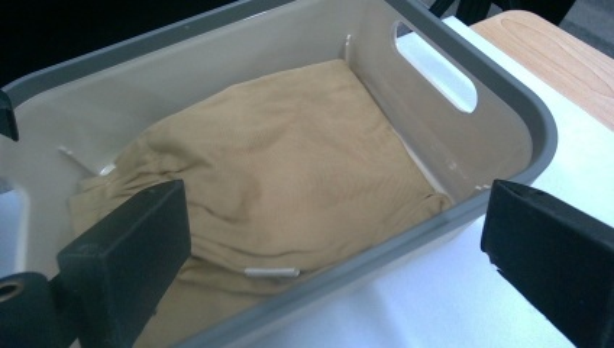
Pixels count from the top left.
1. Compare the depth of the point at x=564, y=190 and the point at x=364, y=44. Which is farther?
the point at x=364, y=44
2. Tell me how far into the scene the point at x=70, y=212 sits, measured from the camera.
approximately 21.9 centimeters
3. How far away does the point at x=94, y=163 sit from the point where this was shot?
approximately 24.2 centimeters
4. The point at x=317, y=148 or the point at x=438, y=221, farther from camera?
the point at x=317, y=148
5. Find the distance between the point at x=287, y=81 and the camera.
approximately 23.8 centimeters
